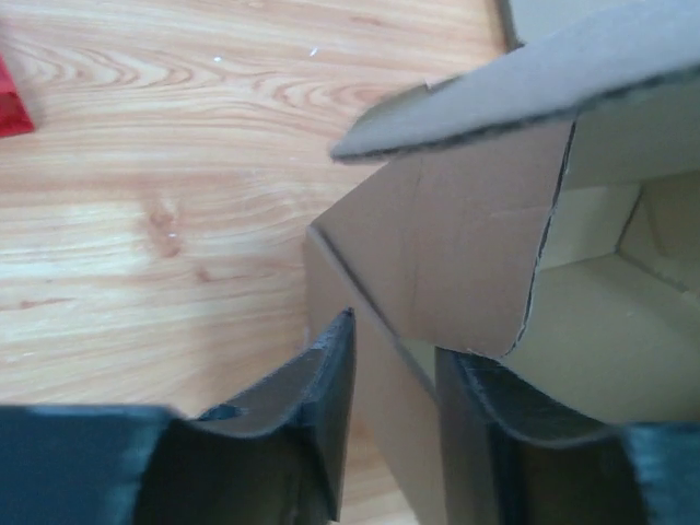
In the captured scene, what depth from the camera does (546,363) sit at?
0.769 ft

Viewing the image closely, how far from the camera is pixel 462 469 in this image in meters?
0.079

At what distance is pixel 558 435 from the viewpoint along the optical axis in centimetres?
6.1

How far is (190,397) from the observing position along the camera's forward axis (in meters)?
0.236

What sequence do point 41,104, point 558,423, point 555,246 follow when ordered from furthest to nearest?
1. point 555,246
2. point 41,104
3. point 558,423

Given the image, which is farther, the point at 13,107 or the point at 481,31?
the point at 481,31

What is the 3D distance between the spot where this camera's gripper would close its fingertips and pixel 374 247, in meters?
0.025

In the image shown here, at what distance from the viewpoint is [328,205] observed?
0.956 feet

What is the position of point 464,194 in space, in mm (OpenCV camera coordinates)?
(27, -16, 110)

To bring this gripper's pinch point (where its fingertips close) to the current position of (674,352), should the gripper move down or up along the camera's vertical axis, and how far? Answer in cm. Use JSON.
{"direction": "down", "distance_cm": 3.2}

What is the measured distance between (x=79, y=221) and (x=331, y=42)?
199mm

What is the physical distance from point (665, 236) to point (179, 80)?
0.318m

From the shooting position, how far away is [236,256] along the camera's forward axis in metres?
0.265

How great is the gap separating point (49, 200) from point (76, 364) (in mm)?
82

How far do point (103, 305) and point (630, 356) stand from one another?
27.2 cm

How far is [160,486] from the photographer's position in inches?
1.30

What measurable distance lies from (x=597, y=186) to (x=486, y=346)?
0.213 m

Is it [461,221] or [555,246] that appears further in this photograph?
[555,246]

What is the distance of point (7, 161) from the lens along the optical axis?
0.810 feet

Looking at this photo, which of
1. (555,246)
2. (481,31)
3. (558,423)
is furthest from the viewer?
(481,31)

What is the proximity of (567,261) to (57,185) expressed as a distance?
30.0cm

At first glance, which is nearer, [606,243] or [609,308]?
[609,308]

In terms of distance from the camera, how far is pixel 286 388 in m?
0.088

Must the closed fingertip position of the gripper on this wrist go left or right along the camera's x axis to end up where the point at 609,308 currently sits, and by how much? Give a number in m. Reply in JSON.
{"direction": "right", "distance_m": 0.144}

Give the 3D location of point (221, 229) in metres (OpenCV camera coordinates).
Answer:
(-0.069, -0.018, 0.267)

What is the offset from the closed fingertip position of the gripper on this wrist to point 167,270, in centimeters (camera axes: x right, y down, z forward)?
(-10.7, -1.5, 10.3)

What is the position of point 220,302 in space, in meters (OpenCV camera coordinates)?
(-0.066, 0.021, 0.254)
